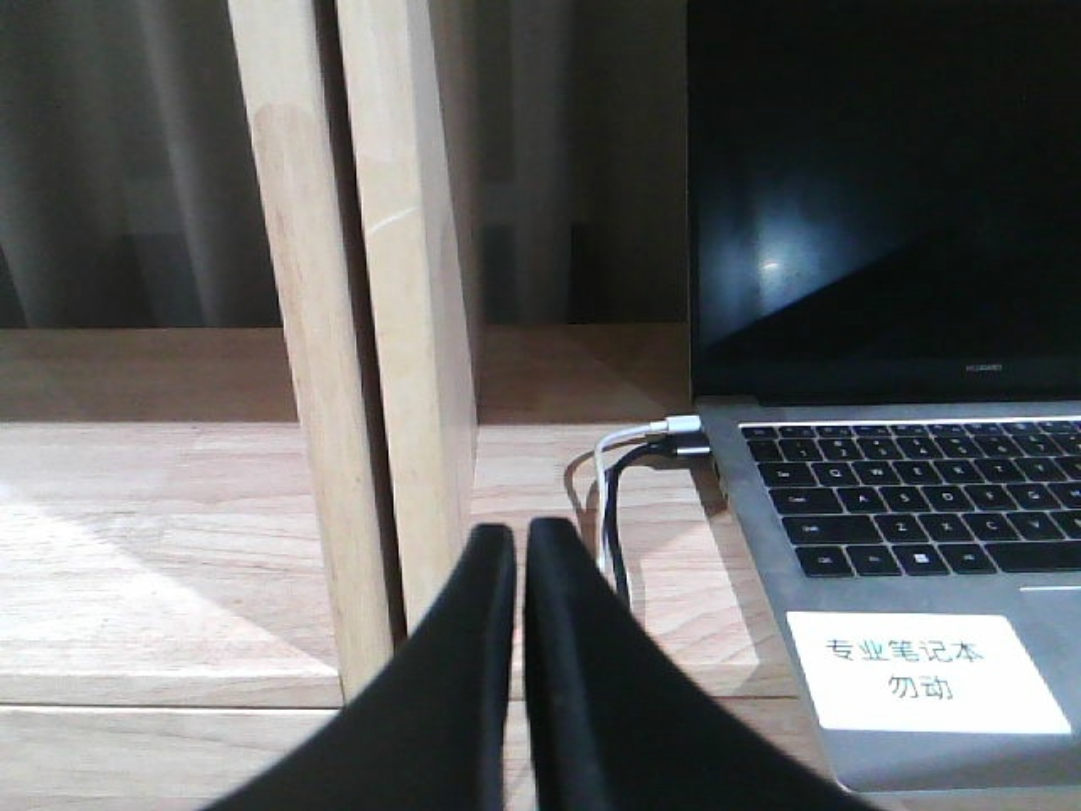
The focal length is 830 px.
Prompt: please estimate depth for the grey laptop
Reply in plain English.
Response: About 42.9 cm.

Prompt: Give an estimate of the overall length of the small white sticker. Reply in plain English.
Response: Estimated 7.8 cm.

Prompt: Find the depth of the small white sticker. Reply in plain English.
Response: I'd say 28.6 cm.

